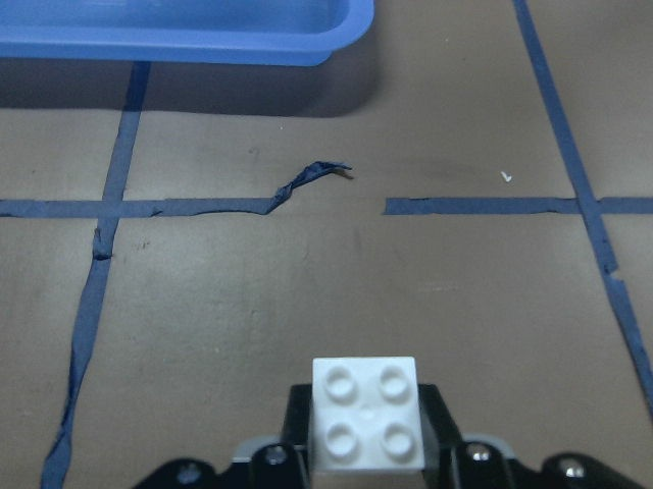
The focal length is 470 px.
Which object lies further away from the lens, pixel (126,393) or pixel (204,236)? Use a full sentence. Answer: Out of pixel (126,393) and pixel (204,236), the one further from the camera is pixel (204,236).
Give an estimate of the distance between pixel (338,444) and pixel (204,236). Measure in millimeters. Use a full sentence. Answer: Measured point to point, pixel (338,444) and pixel (204,236) are 129 mm apart.
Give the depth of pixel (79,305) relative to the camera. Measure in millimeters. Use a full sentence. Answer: The depth of pixel (79,305) is 209 mm.
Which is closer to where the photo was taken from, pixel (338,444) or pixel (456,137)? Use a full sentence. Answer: In the comparison between pixel (338,444) and pixel (456,137), the closer to the camera is pixel (338,444).
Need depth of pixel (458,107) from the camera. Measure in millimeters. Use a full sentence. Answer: Relative to the camera, pixel (458,107) sits at a depth of 274 mm.
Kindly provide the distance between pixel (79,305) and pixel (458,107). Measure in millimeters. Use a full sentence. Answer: distance from pixel (79,305) to pixel (458,107) is roughly 223 mm
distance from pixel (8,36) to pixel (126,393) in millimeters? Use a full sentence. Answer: Going straight from pixel (8,36) to pixel (126,393) covers 192 mm.
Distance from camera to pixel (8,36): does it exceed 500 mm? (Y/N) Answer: N
